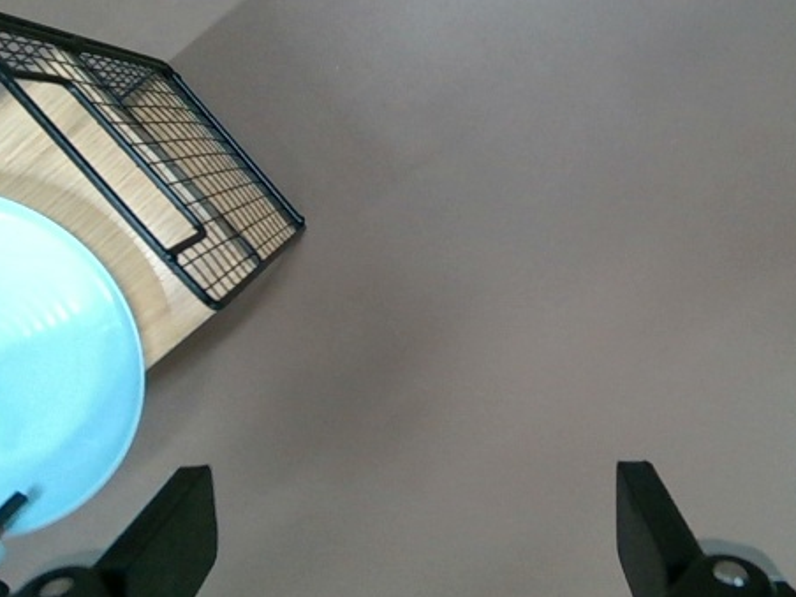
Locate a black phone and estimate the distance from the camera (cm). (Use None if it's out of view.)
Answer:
None
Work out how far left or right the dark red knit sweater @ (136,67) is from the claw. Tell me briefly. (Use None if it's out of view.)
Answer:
None
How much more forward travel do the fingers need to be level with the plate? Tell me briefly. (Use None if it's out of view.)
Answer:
Something like 19.0 cm.
